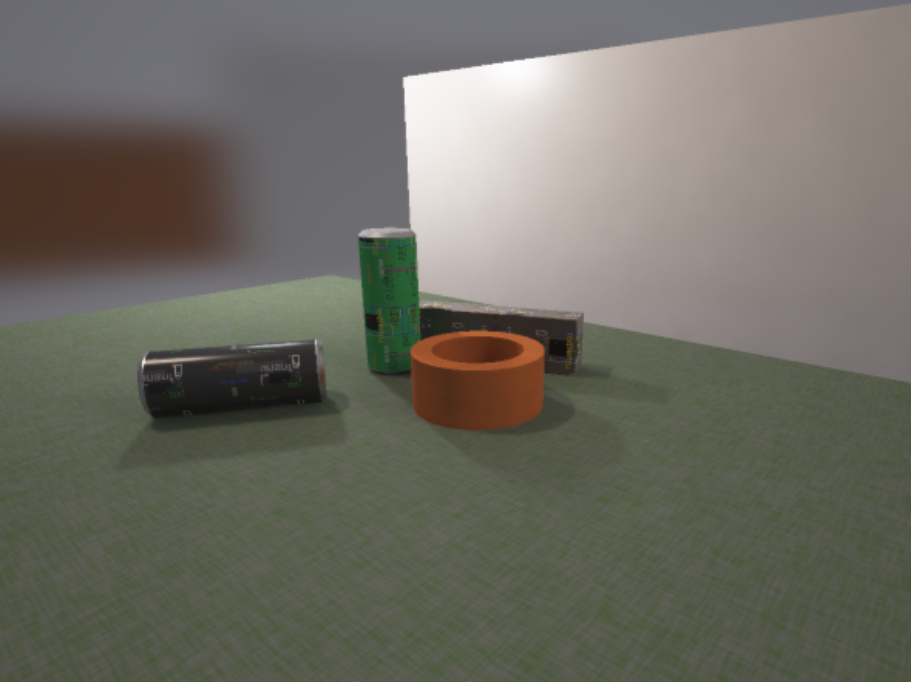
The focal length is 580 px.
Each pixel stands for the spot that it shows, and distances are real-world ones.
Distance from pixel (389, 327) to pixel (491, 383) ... 153 millimeters
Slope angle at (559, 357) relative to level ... 90°
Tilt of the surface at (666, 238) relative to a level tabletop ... 90°
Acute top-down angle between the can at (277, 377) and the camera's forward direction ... 78°
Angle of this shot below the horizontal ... 16°
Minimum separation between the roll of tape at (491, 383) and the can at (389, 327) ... 45 millimeters
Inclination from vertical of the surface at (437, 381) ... 0°
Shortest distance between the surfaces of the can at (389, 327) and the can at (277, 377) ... 55 millimeters
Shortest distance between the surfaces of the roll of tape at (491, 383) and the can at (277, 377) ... 69 millimeters
